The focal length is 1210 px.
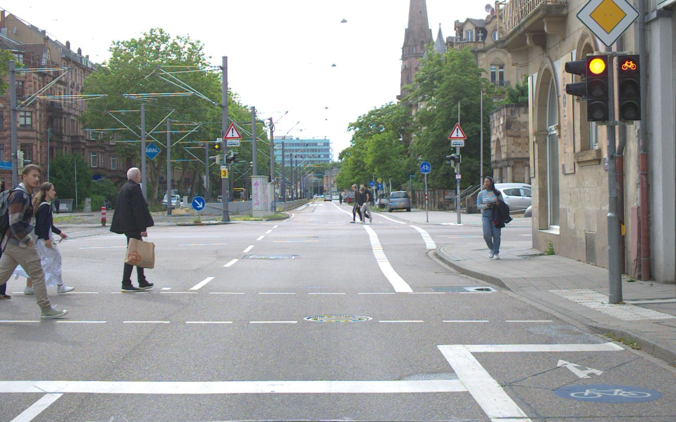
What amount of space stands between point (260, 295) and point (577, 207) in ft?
26.8

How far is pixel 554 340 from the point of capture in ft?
37.7

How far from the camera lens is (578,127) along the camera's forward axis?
22.5m

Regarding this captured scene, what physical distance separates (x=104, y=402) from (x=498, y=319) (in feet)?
20.5

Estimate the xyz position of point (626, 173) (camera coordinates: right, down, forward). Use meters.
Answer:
(4.54, -0.51, 18.88)

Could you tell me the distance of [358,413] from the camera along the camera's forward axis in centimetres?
798

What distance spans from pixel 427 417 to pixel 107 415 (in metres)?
2.09

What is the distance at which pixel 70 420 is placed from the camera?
7.72 meters

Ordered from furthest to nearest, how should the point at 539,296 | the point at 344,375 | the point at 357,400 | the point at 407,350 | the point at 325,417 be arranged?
the point at 539,296
the point at 407,350
the point at 344,375
the point at 357,400
the point at 325,417

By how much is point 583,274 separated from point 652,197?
2.04 metres

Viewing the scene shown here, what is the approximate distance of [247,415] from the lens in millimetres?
7909

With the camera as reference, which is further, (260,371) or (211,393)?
(260,371)

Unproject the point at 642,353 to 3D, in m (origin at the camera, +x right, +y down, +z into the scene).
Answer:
(2.71, 1.29, 10.64)

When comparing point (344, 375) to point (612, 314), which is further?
point (612, 314)

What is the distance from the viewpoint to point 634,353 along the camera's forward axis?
34.8ft

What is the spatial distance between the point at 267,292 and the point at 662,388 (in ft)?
30.7

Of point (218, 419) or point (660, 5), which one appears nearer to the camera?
point (218, 419)

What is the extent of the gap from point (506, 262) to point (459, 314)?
9.66 metres

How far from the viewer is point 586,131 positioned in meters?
21.8

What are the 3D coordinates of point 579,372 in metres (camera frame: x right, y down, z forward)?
(1.93, 1.31, 9.59)

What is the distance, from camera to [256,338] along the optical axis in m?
11.8

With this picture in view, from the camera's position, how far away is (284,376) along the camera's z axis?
9540 millimetres

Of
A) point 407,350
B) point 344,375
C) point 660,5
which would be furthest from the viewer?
point 660,5
